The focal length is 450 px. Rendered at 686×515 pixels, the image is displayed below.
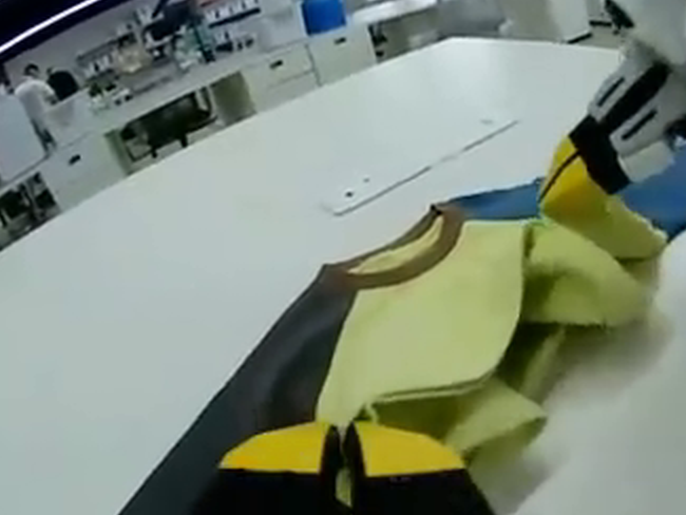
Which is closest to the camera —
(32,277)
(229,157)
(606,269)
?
(606,269)

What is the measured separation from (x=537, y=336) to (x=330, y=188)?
350 millimetres

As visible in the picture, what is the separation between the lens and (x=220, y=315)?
39.1cm

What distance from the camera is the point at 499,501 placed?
19.0 cm

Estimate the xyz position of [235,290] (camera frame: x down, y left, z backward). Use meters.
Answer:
(0.032, 0.103, -0.420)

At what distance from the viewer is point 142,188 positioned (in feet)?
2.598

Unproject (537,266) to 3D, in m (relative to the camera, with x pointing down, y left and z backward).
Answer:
(0.006, -0.111, -0.238)

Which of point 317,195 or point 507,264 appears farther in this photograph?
point 317,195

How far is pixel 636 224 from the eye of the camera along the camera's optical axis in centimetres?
25.1

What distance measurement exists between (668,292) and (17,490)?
0.528m

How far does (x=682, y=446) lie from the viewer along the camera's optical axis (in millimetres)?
169

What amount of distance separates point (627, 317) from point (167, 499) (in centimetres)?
30.5

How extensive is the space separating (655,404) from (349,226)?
331 millimetres

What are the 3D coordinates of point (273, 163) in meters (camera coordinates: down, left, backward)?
(-0.144, 0.107, -0.671)

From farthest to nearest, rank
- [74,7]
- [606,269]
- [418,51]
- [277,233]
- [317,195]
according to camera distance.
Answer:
[74,7], [418,51], [317,195], [277,233], [606,269]

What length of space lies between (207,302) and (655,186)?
447 mm

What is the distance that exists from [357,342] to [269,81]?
7.425 ft

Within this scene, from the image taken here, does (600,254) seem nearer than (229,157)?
Yes

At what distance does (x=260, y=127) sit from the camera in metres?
0.884

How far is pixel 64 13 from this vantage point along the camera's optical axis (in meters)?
4.639

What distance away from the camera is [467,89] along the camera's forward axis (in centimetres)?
71.6

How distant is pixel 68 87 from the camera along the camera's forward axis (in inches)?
179.05

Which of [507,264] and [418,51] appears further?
[418,51]
